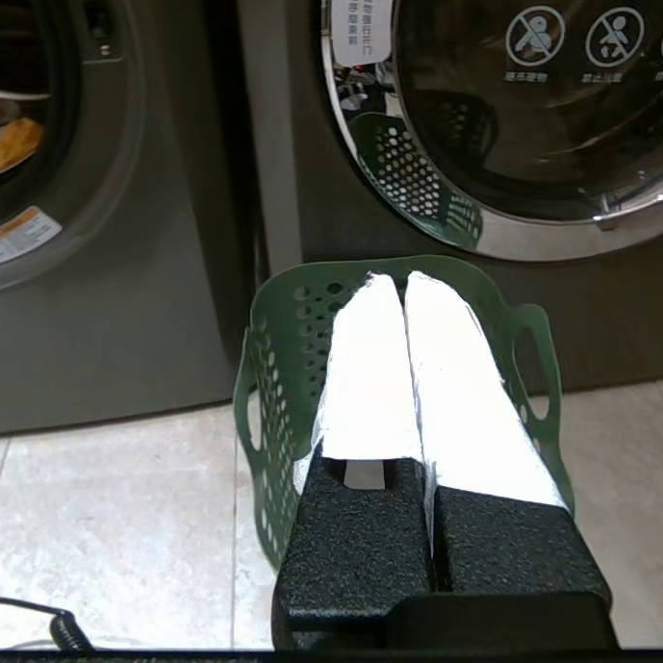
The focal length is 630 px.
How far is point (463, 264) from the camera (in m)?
0.73
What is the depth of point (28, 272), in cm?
70.7
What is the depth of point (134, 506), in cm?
84.2
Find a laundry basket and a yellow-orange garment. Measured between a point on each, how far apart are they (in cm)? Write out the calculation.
Laundry basket: pixel (303, 295), depth ≈ 74.2 cm
Yellow-orange garment: pixel (25, 127), depth ≈ 78.8 cm
Gap in the image plane ≈ 41.9 cm
Depth gap = 78.8 - 74.2 = 4.6 cm
Total distance = √(gap in the image plane² + depth gap²) = √(41.9² + 4.6²) = 42.2 cm
